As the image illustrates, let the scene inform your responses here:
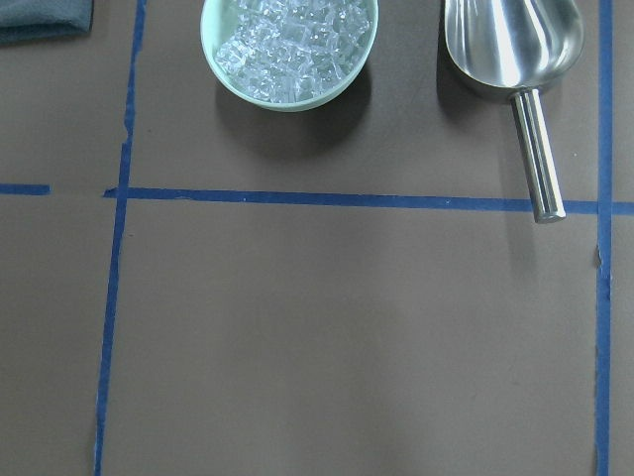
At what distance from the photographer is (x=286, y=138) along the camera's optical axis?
0.395 meters

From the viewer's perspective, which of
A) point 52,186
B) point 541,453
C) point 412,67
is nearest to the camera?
point 541,453

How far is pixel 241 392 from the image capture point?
381mm

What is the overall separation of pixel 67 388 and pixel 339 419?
240 millimetres

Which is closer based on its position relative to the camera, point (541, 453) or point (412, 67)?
point (541, 453)

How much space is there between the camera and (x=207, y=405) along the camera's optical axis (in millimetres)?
384

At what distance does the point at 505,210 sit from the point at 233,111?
0.803 feet

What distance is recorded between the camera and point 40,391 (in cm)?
40.5

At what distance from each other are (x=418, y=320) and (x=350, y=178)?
0.422ft

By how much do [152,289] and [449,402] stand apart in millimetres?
264

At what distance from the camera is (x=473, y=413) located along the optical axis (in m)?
0.355

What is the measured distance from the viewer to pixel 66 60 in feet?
1.413

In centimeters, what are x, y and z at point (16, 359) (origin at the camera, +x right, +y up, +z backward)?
(-27.1, -11.1, -41.0)

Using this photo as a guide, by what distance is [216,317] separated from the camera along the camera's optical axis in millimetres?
389

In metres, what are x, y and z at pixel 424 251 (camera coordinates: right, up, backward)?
(0.086, -0.012, -0.371)

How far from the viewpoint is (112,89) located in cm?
42.2

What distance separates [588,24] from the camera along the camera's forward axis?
0.370 meters

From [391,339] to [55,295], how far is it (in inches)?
11.78

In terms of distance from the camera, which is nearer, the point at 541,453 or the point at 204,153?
the point at 541,453

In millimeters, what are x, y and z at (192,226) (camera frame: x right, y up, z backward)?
(-110, 9, -400)

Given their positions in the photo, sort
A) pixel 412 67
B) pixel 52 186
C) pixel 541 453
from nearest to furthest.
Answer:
pixel 541 453
pixel 412 67
pixel 52 186

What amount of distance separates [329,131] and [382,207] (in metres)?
0.080

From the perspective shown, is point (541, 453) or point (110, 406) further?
point (110, 406)
